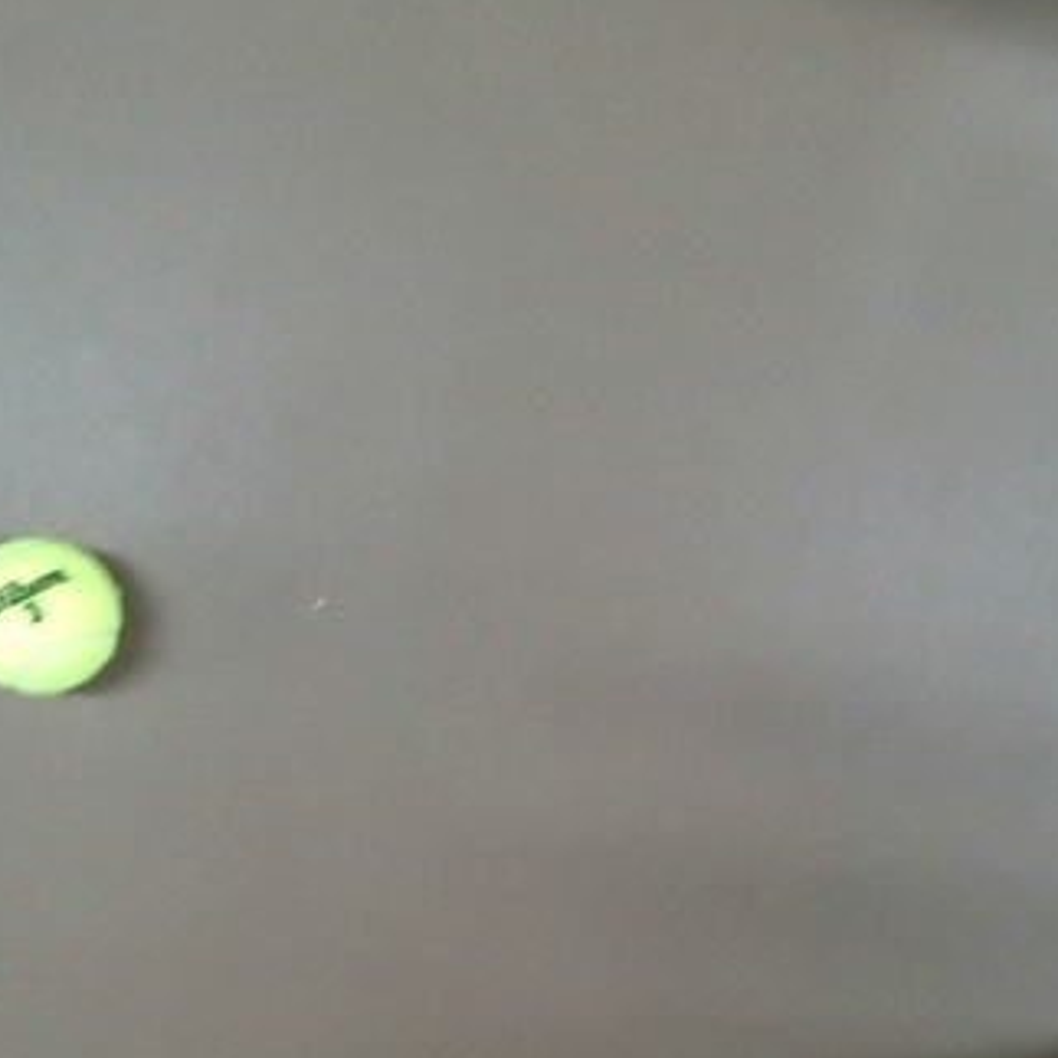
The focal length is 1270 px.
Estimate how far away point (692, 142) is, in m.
0.589
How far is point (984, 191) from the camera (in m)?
0.602
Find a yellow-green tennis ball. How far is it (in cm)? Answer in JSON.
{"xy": [37, 604], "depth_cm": 53.4}
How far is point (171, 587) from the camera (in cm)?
59.6
